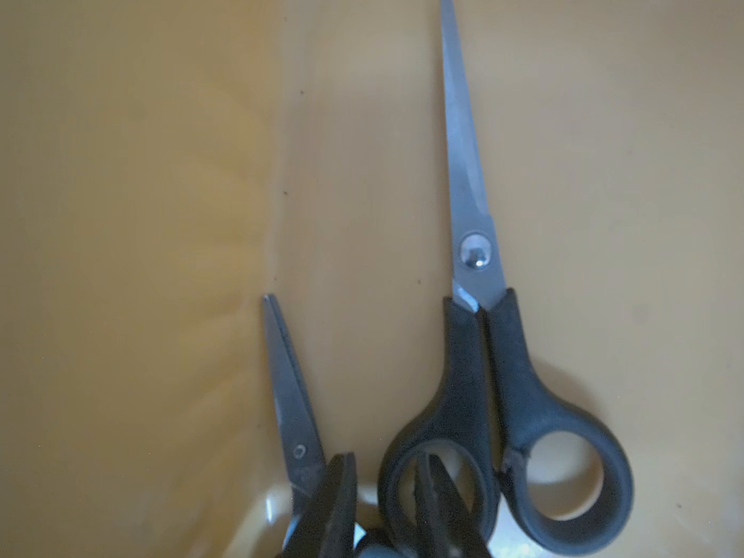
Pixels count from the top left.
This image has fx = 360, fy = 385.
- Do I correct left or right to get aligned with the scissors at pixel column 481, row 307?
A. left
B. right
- B
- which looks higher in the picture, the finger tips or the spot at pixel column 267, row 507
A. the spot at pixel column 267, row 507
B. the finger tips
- B
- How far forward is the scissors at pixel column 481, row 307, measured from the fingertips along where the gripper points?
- 0.7 inches
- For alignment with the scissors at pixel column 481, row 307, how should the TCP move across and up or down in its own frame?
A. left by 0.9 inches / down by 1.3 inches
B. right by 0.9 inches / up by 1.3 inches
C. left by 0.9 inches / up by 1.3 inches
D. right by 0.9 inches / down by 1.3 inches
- B
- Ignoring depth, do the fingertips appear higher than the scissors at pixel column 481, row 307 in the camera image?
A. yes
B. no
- B
